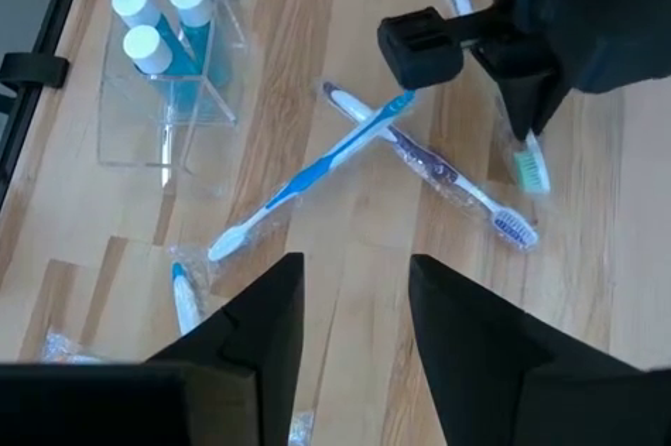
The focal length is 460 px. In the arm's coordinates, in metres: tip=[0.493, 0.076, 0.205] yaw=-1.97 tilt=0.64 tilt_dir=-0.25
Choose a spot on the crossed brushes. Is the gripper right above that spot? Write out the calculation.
Crossed brushes: pixel (348, 150)
Where the gripper would land: (364, 304)
Offset right in the image ≈ -0.008 m
Offset up in the image ≈ 0.106 m
Image right, in the arm's axes = (cos(yaw), sin(yaw)) = (cos(-1.97), sin(-1.97)) = (-0.389, -0.921)
Image up, in the arm's axes = (-sin(yaw), cos(yaw)) = (0.921, -0.389)
Move = offset right × image right + offset up × image up = -0.008 × (-0.389, -0.921) + 0.106 × (0.921, -0.389) = (0.101, -0.034) m
Goal = tip + move = (0.493, 0.076) + (0.101, -0.034) = (0.594, 0.042) m
Length of the move = √(0.101² + (-0.034)²) = 0.107 m
Lined up (within 0.02 m)? 0.107 ≥ 0.02, so no
